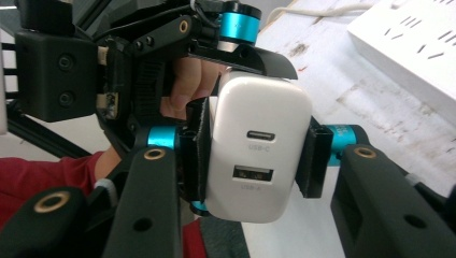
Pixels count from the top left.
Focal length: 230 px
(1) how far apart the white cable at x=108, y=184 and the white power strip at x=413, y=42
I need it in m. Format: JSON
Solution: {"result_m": 0.217}
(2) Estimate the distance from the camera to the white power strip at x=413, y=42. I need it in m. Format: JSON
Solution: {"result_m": 0.171}
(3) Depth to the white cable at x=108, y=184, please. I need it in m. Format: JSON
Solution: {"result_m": 0.080}
